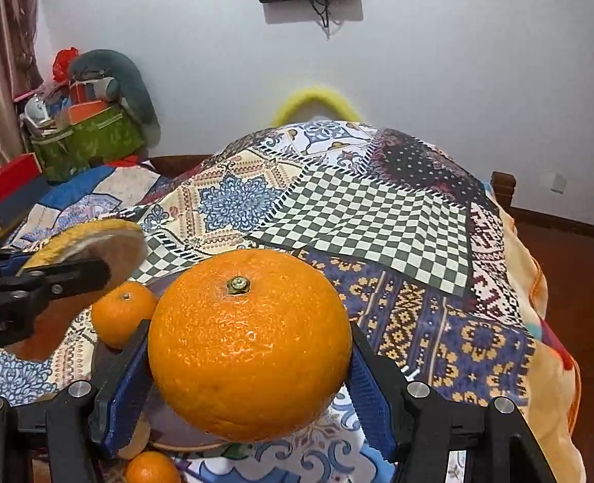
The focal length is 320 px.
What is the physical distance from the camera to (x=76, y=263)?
13.0cm

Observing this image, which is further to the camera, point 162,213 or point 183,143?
point 183,143

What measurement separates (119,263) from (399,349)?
219 millimetres

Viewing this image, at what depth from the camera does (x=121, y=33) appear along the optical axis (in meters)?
1.245

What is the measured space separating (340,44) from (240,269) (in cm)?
133.2

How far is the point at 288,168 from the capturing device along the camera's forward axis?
50.6 centimetres

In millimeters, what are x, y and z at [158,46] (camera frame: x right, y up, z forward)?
(-658, 1002, 1274)

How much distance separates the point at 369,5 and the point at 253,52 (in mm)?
558

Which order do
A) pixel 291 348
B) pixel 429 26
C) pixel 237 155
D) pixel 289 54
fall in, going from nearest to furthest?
1. pixel 291 348
2. pixel 237 155
3. pixel 429 26
4. pixel 289 54

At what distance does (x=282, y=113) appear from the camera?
1372mm

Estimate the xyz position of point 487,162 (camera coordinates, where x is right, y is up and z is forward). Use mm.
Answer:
(895, 361, 1247)

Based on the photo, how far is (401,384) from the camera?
3.19 inches

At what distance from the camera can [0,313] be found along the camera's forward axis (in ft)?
0.238

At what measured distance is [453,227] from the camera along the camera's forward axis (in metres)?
0.400

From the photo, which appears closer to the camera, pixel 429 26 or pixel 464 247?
pixel 464 247

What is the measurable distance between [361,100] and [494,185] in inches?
30.21

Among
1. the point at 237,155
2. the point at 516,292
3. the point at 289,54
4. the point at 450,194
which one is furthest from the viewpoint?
the point at 289,54

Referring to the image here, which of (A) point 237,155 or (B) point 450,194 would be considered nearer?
(B) point 450,194

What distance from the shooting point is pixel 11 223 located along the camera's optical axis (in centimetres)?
77.7

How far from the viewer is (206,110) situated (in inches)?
57.39

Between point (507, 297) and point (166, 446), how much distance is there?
35.2 centimetres

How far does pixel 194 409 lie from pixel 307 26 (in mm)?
1400

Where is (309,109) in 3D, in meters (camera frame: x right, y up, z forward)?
(0.069, 0.583, 1.329)
